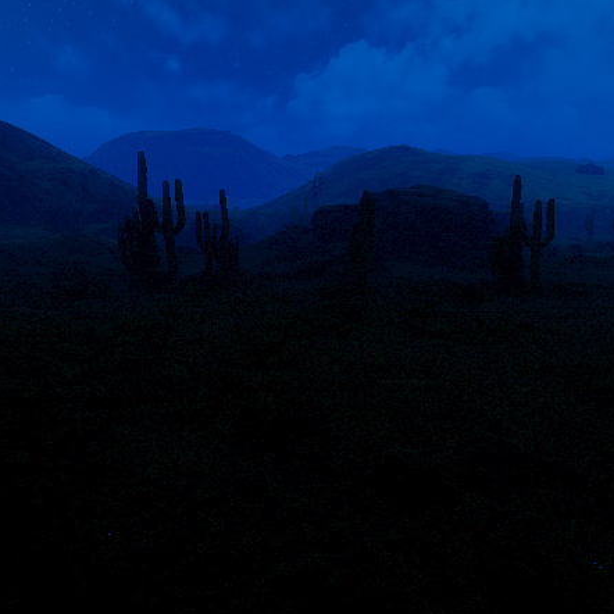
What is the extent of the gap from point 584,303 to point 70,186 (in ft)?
154

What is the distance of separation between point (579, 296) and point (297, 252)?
16619mm

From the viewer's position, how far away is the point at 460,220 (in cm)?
2637

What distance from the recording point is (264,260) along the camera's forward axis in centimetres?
2798

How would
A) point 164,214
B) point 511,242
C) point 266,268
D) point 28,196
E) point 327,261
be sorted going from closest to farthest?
1. point 511,242
2. point 164,214
3. point 327,261
4. point 266,268
5. point 28,196

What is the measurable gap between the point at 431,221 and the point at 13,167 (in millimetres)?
41888

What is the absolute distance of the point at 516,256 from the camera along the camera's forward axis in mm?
15574

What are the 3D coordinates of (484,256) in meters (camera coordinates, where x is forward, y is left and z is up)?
(24.57, -9.59, 2.77)

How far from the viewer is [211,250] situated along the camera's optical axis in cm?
1779

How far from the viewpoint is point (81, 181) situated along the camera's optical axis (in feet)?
153

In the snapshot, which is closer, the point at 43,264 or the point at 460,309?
the point at 460,309

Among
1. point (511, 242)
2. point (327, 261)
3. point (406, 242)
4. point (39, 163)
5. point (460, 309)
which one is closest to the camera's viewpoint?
point (460, 309)

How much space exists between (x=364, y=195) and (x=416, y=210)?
14.3 m

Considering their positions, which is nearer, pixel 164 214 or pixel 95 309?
pixel 95 309

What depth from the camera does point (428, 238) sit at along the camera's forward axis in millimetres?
26537

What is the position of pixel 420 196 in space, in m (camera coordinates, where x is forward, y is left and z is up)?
(30.95, -7.79, 7.64)

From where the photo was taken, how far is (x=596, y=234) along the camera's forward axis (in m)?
61.5

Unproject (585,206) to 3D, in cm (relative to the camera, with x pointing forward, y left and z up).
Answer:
(6747, -4110, 1494)

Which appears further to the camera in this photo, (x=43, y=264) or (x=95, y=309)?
(x=43, y=264)

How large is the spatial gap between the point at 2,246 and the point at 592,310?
30463 millimetres

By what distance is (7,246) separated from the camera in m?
26.9

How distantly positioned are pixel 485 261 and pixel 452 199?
7137mm

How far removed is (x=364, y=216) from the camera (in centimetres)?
1532
